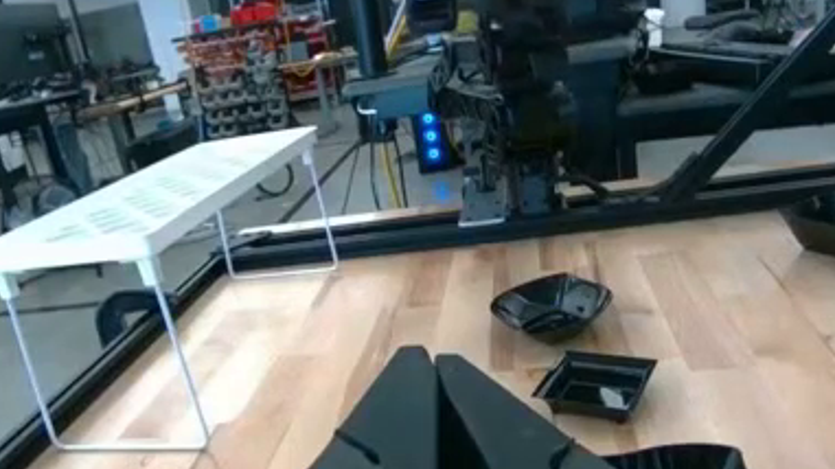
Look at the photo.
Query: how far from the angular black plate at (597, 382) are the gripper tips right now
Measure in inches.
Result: 13.7
